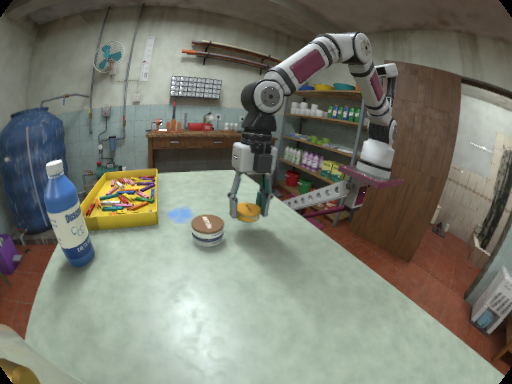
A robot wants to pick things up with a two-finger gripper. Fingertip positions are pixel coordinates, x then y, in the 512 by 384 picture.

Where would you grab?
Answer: [[188, 233], [227, 234]]

